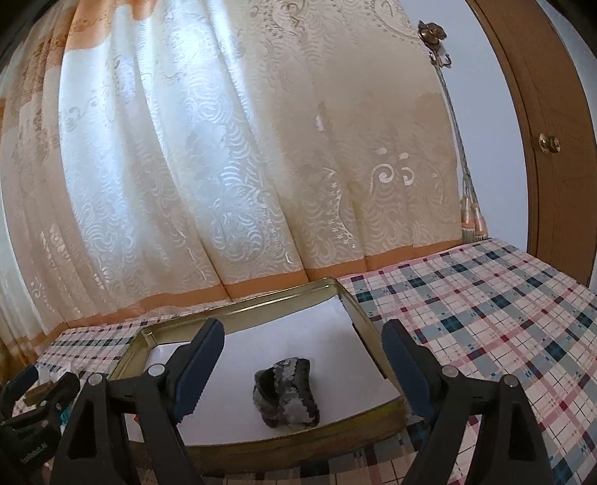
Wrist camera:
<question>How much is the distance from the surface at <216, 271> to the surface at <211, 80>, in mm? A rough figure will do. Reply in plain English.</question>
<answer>The distance of the surface at <216, 271> from the surface at <211, 80> is about 322 millimetres.</answer>
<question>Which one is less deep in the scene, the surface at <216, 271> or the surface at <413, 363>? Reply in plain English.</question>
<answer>Of the surface at <216, 271> and the surface at <413, 363>, the camera is closer to the surface at <413, 363>.</answer>
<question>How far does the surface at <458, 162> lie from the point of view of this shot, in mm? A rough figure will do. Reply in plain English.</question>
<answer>From the lens, the surface at <458, 162> is about 337 millimetres away.</answer>
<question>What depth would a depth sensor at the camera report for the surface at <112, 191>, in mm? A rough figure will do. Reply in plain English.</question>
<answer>The surface at <112, 191> has a depth from the camera of 372 millimetres.</answer>
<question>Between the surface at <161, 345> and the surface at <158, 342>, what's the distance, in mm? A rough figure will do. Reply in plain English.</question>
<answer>Measured in 3D, the distance from the surface at <161, 345> to the surface at <158, 342> is 8 millimetres.</answer>
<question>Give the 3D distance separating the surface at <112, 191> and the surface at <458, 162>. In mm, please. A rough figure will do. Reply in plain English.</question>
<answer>Measured point to point, the surface at <112, 191> and the surface at <458, 162> are 668 millimetres apart.</answer>
